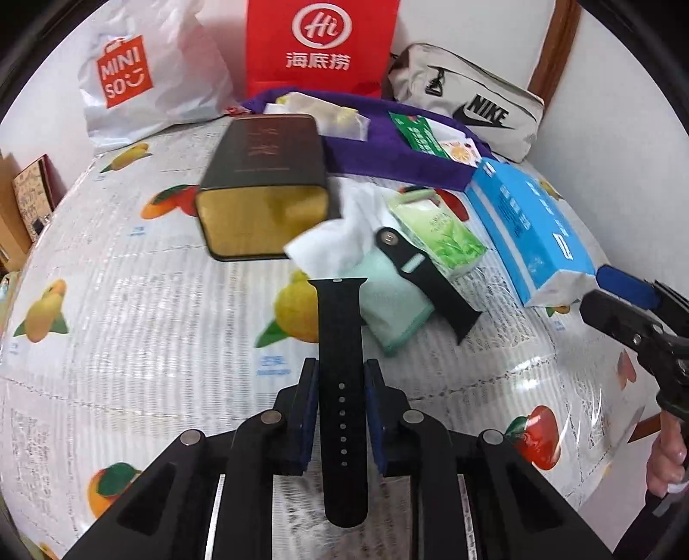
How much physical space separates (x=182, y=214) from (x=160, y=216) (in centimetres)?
2.3

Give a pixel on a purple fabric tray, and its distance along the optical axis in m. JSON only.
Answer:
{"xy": [388, 162], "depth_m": 0.239}

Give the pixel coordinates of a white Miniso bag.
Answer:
(142, 73)

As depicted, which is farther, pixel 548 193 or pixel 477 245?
pixel 548 193

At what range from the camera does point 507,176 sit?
0.681 feet

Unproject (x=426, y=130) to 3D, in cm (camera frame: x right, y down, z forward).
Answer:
(11.8, -22.8, 29.2)

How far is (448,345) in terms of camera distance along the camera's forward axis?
0.160 meters

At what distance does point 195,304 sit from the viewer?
150 mm

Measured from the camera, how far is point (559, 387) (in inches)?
6.00

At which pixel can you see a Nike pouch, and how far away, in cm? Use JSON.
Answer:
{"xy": [470, 104], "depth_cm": 33.3}

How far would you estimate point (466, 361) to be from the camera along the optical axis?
0.509 feet

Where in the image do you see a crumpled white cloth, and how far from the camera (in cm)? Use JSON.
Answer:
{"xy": [340, 241], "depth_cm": 14.7}

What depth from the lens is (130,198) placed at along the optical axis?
0.637 feet

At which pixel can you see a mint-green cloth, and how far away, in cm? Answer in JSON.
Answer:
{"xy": [390, 310], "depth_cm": 15.4}

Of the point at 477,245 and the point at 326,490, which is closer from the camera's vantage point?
the point at 326,490

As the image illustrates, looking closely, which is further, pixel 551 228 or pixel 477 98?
pixel 477 98

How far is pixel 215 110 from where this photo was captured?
0.942ft

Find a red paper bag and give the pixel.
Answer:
[321, 43]

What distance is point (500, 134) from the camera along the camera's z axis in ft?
1.203

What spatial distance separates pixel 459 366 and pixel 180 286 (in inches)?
7.48

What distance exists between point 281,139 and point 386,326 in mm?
142

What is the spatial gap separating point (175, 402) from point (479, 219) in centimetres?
30.8

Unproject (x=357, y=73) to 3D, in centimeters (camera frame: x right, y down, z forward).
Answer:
(2.7, -35.8, 30.6)
